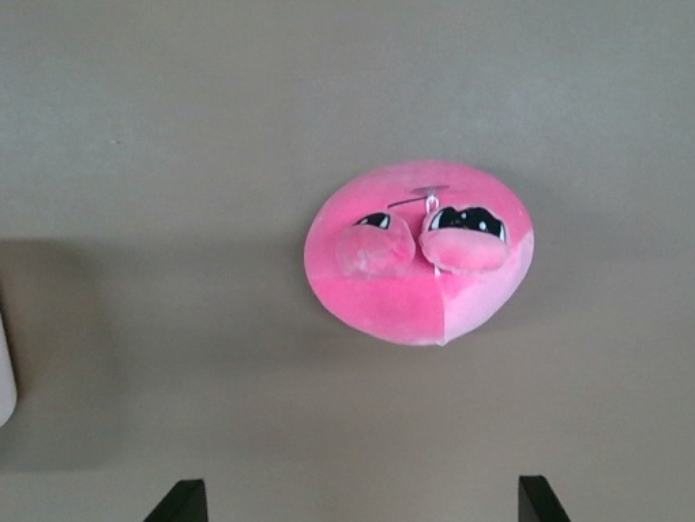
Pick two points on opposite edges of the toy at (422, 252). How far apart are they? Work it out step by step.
Real size ≈ 18.1 cm
Edge pixels: (304, 252), (532, 252)
Apparent size = 532 - 304 = 228 px
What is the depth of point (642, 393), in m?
0.53
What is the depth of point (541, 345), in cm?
52.6
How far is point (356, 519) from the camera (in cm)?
58.3
